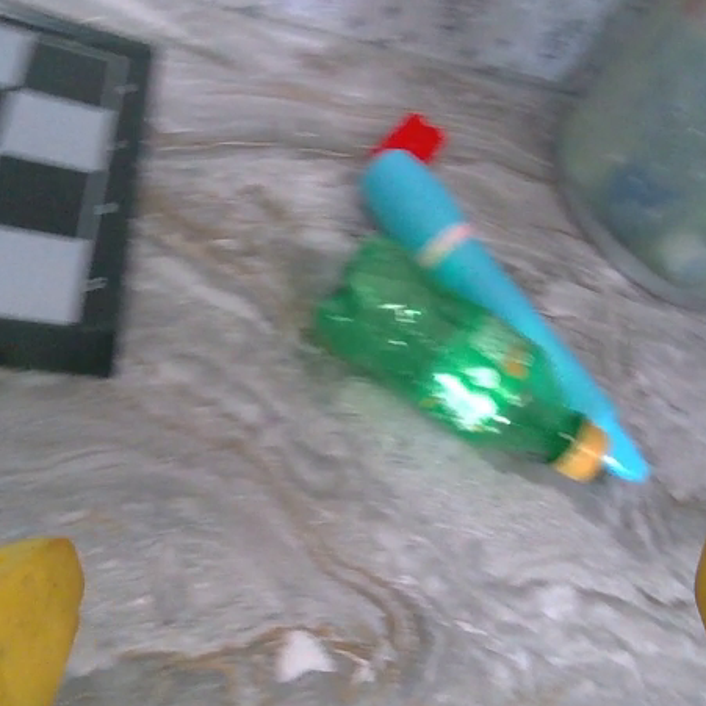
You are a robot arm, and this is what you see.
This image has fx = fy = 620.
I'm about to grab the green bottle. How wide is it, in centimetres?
5.5 cm
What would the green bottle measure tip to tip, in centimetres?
15.7 cm
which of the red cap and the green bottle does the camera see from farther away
The red cap
